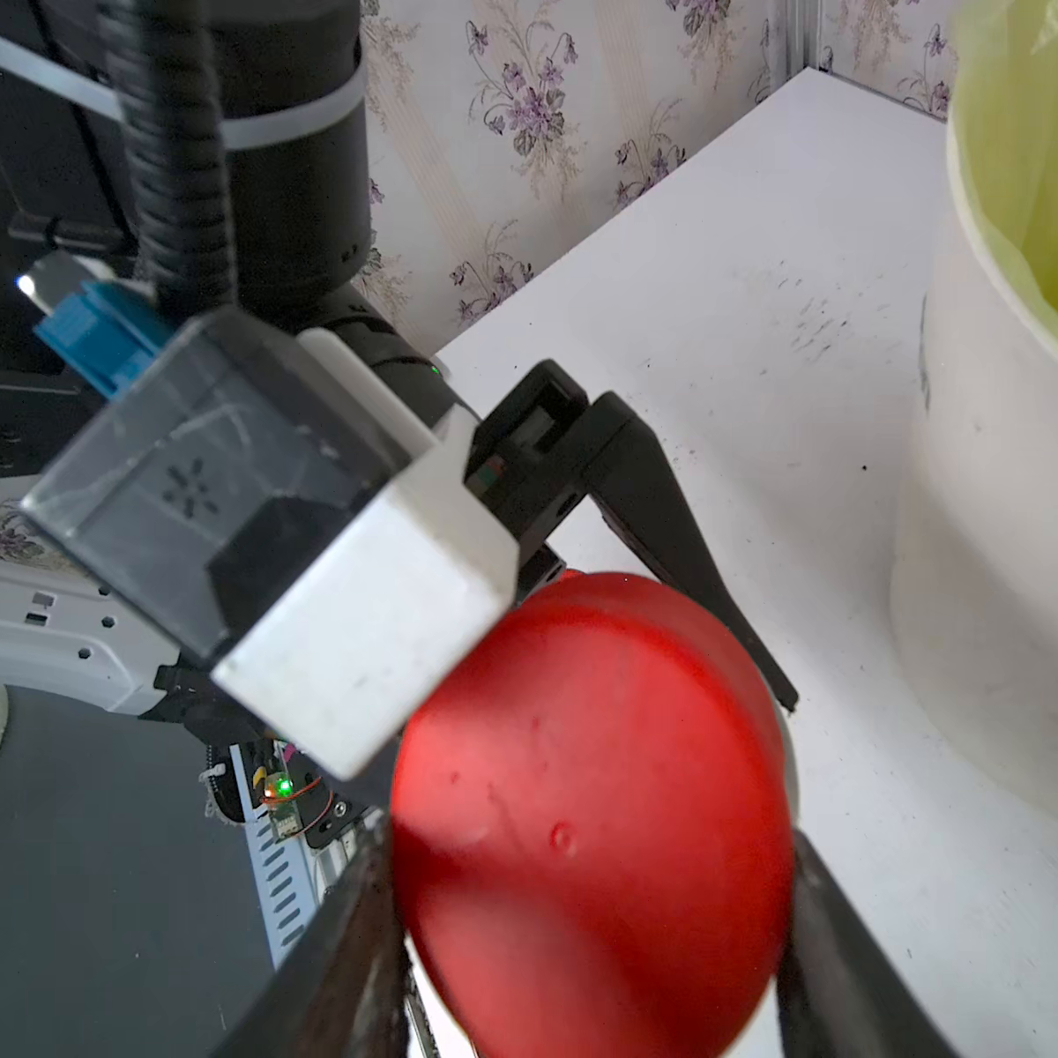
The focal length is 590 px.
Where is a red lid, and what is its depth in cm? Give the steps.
Pixel: (588, 787)
Edge pixels: (393, 815), (788, 815)
Size in the image = 788 - 393 = 395 px
True size ≈ 5.2 cm
Depth = focal length × true size / size in the image = 590 × 5.2 / 395 = 7.8 cm
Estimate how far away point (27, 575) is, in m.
0.310
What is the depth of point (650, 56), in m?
0.628
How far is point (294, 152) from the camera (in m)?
0.123
